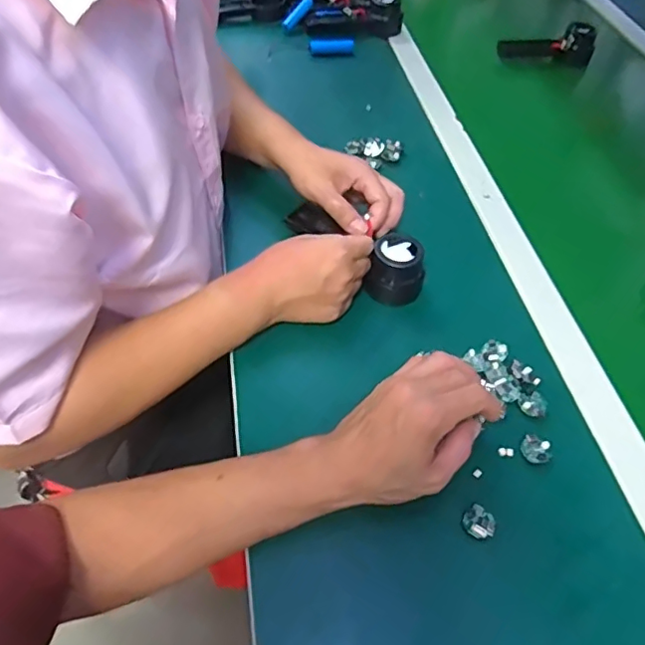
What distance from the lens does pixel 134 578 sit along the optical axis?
36.4 centimetres

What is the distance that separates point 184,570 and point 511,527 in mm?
242

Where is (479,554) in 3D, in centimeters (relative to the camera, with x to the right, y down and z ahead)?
(11.5, 17.0, 41.1)

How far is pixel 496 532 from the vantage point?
1.386ft

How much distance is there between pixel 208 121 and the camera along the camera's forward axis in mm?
499

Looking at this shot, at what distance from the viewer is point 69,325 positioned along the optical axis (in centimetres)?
37.8

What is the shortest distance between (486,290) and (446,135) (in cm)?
27.3

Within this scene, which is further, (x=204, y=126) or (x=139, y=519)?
(x=204, y=126)

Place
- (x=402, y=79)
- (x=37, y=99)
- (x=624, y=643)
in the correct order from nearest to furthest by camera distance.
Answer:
(x=37, y=99) < (x=624, y=643) < (x=402, y=79)

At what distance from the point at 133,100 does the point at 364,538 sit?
0.352 metres

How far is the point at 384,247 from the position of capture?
55.3 cm

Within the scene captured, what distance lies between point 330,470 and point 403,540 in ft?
0.262

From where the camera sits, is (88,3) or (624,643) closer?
(88,3)

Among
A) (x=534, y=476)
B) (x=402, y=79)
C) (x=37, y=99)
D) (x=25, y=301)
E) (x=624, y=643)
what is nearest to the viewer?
(x=37, y=99)

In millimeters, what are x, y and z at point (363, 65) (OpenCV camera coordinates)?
(64, -400, 873)

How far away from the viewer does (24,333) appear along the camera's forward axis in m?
0.351

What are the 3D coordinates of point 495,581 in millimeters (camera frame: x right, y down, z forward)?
(123, 185, 400)

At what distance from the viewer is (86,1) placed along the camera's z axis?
1.070ft

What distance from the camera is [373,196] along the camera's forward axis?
568mm

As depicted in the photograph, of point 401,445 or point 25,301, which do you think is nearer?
point 25,301

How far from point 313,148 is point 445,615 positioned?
44.3 cm

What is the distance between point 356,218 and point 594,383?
27.5 centimetres

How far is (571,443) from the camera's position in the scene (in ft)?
1.550
